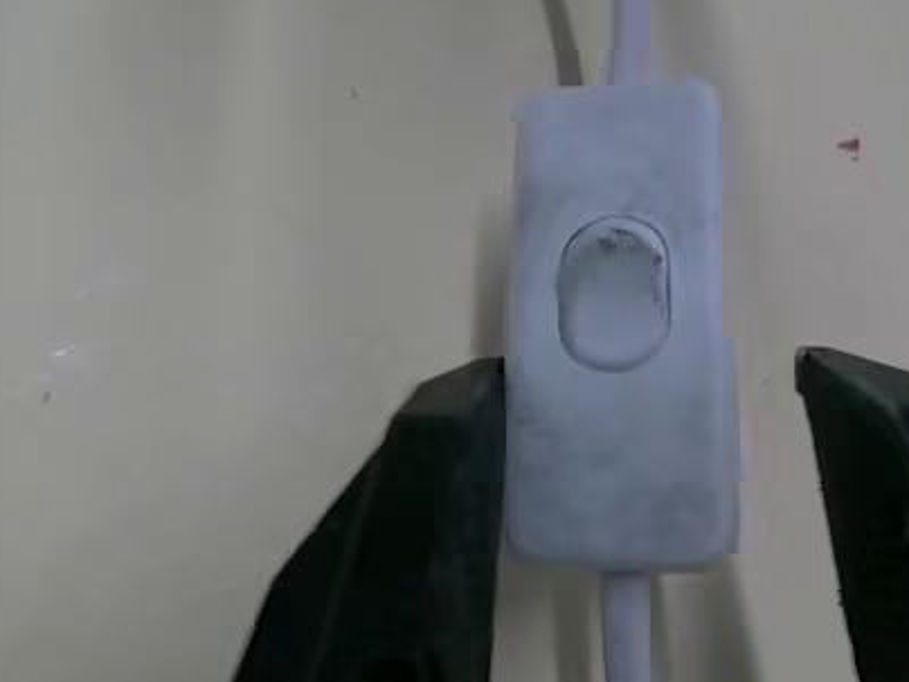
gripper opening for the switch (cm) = 1.2
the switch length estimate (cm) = 1.7
